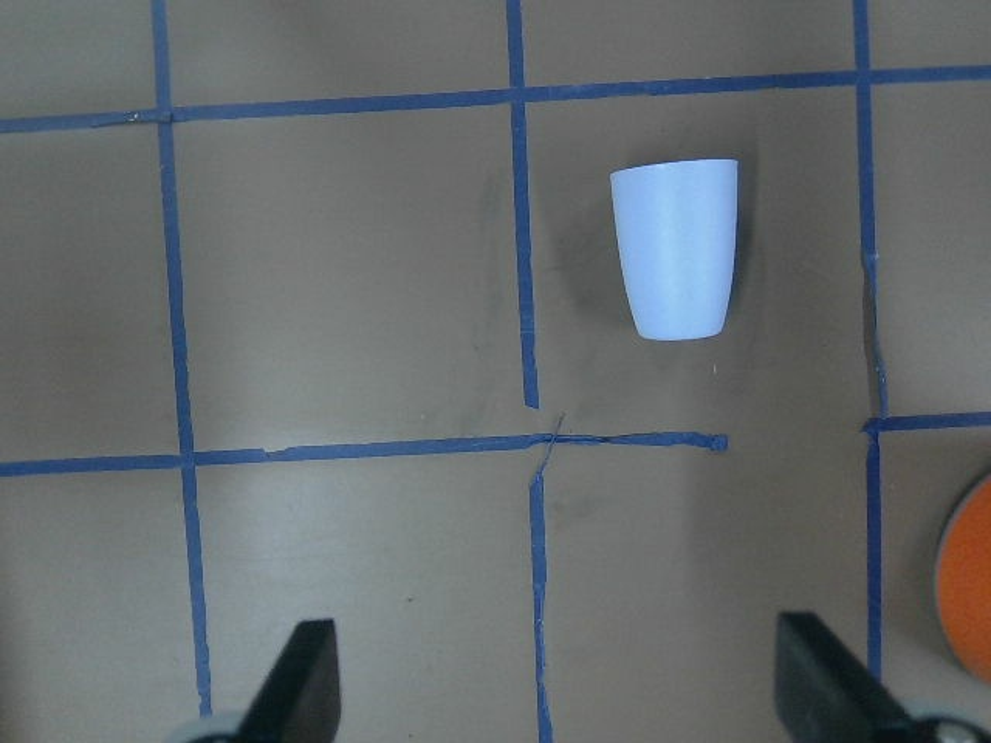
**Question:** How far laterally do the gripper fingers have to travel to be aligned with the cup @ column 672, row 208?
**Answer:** Right by 9.0 centimetres.

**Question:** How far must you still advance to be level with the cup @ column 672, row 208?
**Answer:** About 28.7 centimetres.

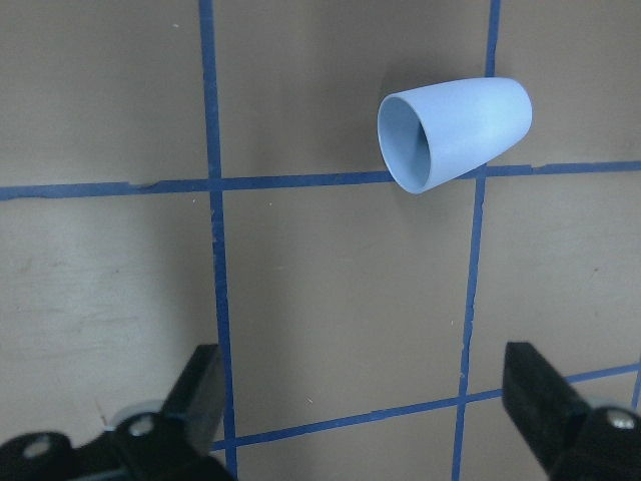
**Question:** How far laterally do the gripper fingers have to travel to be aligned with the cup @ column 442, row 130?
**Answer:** Right by 6.5 centimetres.

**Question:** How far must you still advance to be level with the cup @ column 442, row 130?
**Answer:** About 19.5 centimetres.

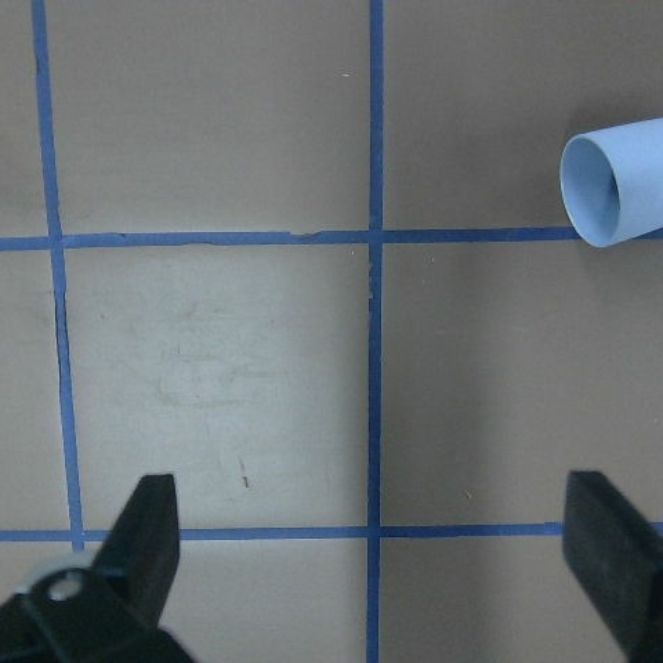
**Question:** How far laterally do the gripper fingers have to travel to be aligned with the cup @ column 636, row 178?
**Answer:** Right by 17.8 centimetres.

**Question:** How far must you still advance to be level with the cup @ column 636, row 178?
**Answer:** About 27.0 centimetres.

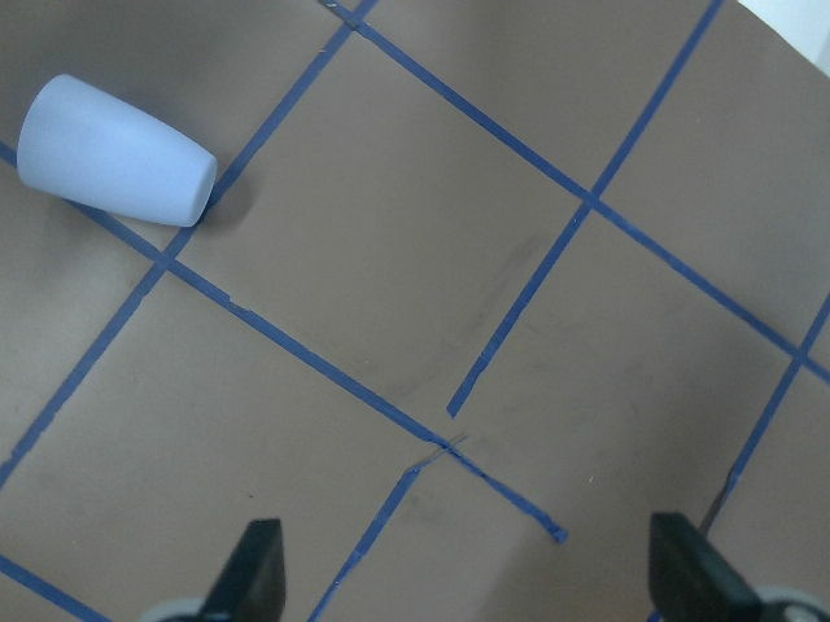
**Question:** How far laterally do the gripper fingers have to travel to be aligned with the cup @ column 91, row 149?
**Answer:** Left by 21.9 centimetres.

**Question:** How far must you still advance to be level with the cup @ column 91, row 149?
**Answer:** About 23.0 centimetres.

